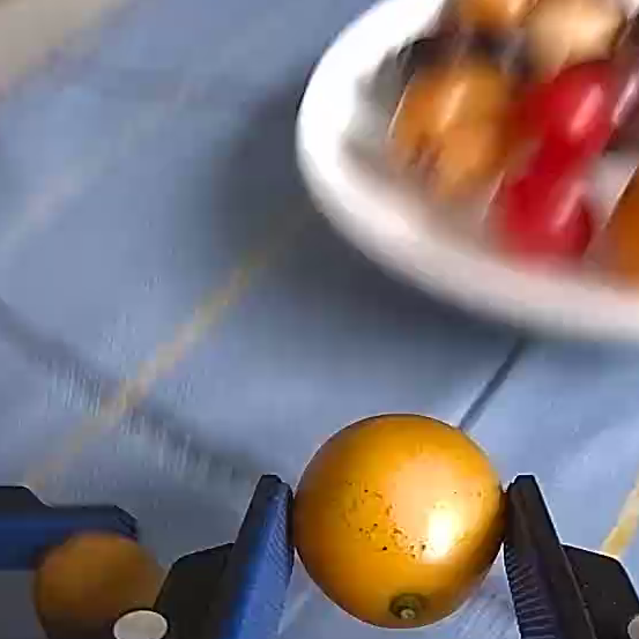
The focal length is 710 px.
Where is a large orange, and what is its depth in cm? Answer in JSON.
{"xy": [399, 506], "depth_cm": 10.5}
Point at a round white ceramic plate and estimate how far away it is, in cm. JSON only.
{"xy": [457, 276], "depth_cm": 17.5}
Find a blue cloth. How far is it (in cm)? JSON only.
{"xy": [162, 240], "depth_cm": 28.3}
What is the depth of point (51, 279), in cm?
28.5
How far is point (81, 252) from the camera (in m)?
0.29
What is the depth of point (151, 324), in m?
0.25
